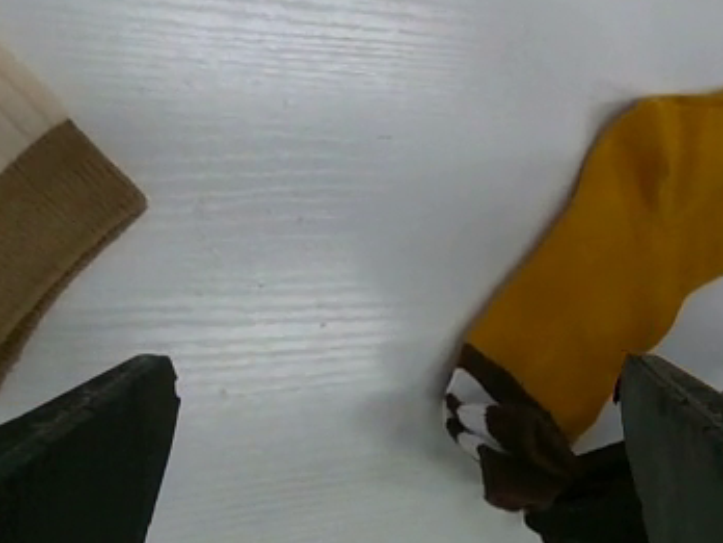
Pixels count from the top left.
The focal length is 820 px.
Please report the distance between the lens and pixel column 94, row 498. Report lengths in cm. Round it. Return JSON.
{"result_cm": 12}
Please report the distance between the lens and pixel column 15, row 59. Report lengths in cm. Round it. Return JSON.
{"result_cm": 20}
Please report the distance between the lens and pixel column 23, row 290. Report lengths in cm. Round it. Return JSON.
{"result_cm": 21}
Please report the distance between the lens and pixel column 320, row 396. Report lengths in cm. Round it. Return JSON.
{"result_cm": 27}
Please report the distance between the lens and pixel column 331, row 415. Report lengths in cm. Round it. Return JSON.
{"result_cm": 27}
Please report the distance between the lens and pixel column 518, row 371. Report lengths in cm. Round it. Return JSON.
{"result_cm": 30}
